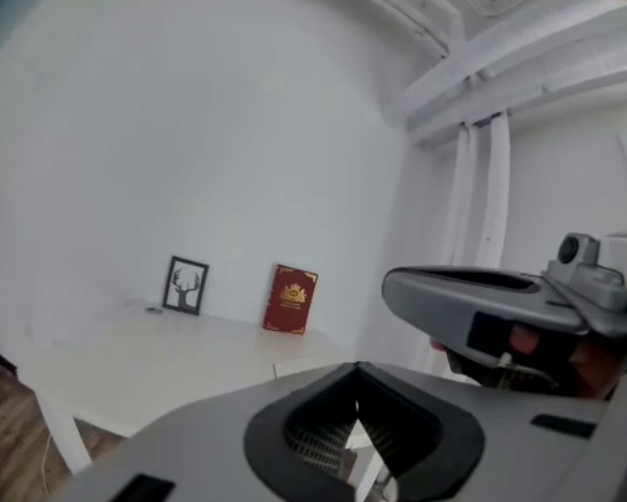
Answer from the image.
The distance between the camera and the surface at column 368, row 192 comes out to 97.1 centimetres.
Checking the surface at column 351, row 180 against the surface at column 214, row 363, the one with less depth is the surface at column 214, row 363.
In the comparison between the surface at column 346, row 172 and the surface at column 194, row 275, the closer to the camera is the surface at column 194, row 275.
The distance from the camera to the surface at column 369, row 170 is 97.5 centimetres.
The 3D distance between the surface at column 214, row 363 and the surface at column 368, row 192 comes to 95.2 centimetres.
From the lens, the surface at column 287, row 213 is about 86.3 centimetres away.
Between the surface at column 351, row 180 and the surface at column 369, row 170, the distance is 13.3 centimetres.
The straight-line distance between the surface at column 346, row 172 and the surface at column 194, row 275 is 81.7 centimetres.
